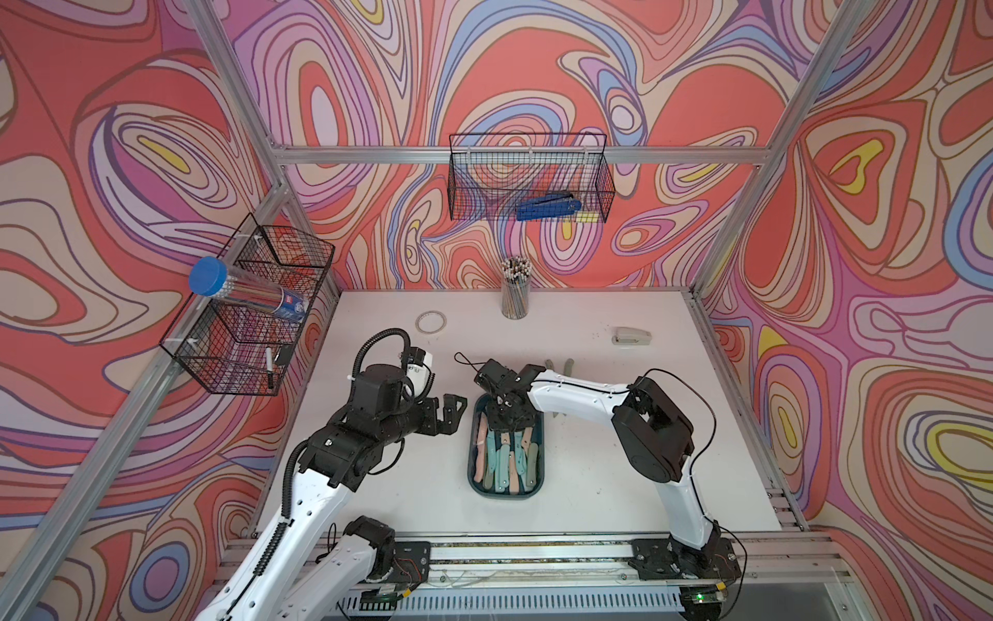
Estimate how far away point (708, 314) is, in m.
1.225
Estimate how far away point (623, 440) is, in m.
0.532
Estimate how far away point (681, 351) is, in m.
1.080
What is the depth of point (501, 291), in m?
1.102
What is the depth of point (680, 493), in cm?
56.8
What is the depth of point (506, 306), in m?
1.130
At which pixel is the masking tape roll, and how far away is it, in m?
(445, 322), 1.147 m
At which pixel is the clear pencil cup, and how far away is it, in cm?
(516, 272), 102.3 cm
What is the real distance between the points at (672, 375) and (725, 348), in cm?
72.1
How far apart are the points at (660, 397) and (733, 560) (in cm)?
46.0
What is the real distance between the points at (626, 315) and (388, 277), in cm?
76.2
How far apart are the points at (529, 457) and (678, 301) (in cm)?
72.6
